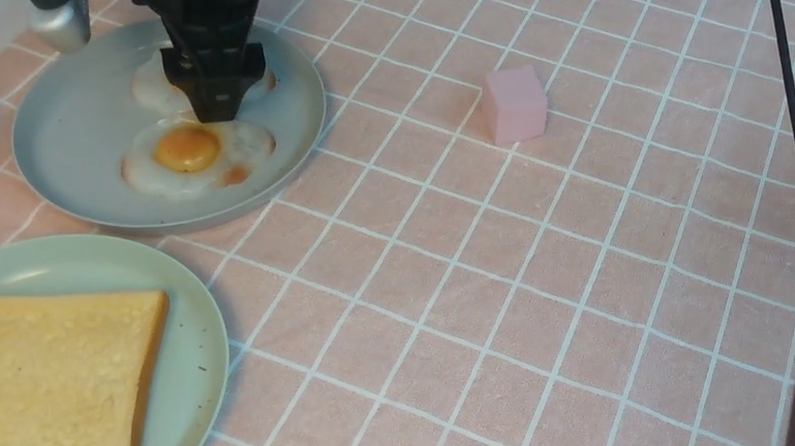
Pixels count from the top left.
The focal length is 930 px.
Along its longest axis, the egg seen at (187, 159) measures 85 mm.
